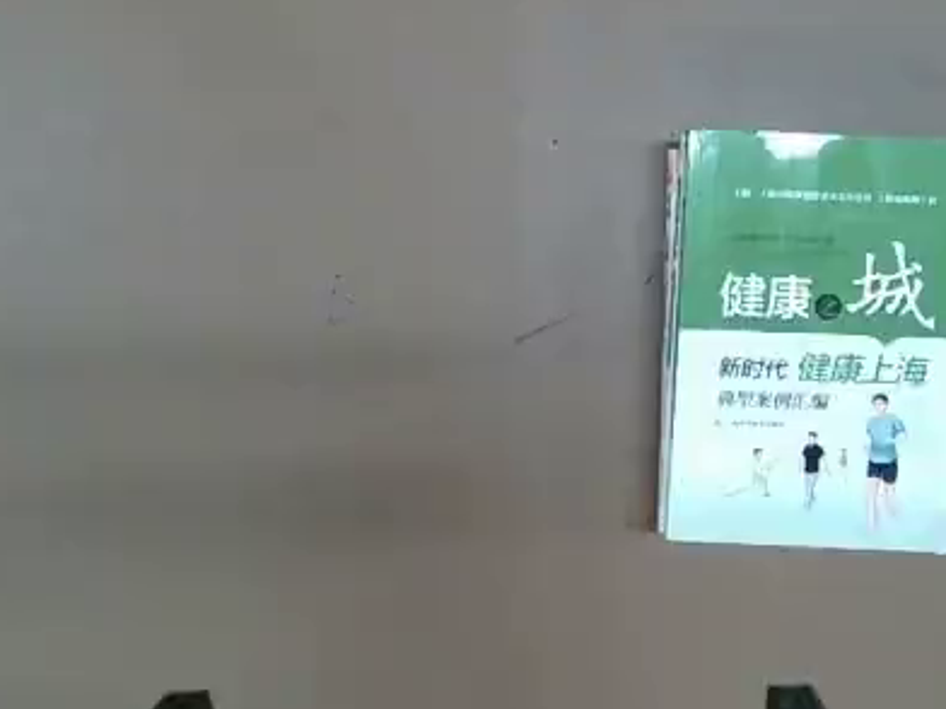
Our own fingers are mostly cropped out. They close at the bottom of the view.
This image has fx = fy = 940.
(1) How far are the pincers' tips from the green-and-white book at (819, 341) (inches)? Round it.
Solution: 17 inches.
